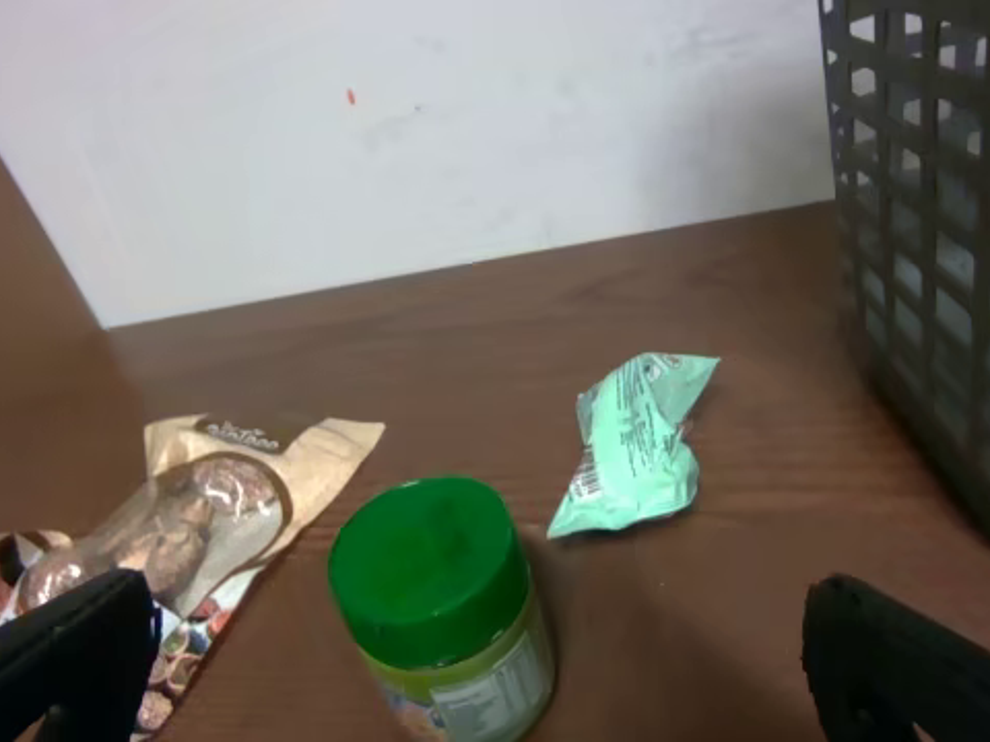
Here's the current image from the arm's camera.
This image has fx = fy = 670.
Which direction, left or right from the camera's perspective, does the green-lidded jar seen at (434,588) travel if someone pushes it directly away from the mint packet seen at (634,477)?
left
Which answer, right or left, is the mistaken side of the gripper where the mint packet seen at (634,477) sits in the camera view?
left
